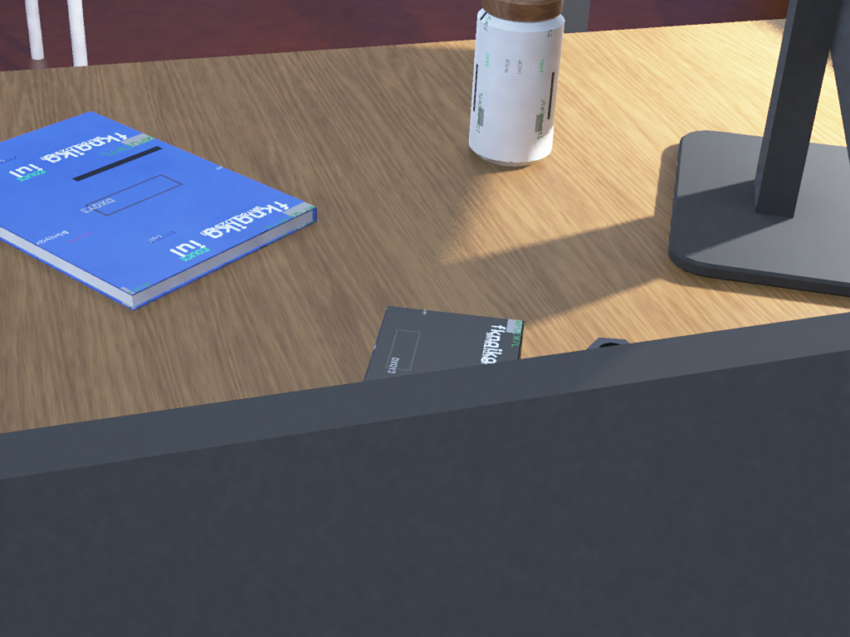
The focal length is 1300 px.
[request] In this picture, how far from the camera is the book at pixel <132, 209> (centimetres)?
[reply] 83.4 centimeters
[request] Distance of the jar at pixel <515, 80> from the lens (centimetres)?
[reply] 90.2 centimeters
[request] When you look at this picture and think about how far things are from the camera, which would you say is nearer, point <288, 81> or point <94, 43>?
[reply] point <288, 81>
[request] In this picture, how far from the camera is point <673, 215> (centimetres)?
[reply] 86.7 centimeters
[request] nearer the camera? point <705, 193> or point <407, 362>
[reply] point <407, 362>
